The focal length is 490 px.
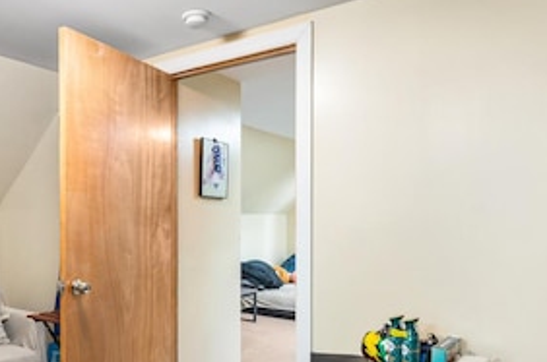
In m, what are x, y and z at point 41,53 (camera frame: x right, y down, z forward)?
(-1.32, -0.72, 2.67)

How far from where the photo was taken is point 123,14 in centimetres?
226

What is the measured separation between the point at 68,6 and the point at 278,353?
3446 mm

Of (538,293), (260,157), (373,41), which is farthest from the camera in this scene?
(260,157)

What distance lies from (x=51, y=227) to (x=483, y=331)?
2.67 meters

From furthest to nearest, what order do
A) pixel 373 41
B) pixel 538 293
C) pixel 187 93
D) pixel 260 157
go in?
1. pixel 260 157
2. pixel 187 93
3. pixel 373 41
4. pixel 538 293

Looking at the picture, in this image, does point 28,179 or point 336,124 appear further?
point 28,179

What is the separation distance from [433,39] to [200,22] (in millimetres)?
1004

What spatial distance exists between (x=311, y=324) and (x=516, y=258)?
33.2 inches

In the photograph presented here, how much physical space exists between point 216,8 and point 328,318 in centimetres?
148

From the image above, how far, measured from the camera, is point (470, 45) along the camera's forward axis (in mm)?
2087

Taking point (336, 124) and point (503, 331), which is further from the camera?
point (336, 124)

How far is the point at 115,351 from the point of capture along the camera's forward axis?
7.20 ft

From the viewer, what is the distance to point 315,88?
2.36m

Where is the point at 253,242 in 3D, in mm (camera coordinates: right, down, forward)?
(-333, 879, 6807)

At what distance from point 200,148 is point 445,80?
1.41 m

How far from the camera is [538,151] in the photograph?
196cm

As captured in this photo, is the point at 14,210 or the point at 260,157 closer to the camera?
the point at 14,210

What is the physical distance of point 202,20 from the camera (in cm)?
236

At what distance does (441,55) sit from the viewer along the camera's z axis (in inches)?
83.9

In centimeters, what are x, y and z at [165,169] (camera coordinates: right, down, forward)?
(-61, -6, 268)

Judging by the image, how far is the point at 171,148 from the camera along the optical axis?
276 cm

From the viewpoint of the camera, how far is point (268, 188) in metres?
6.67
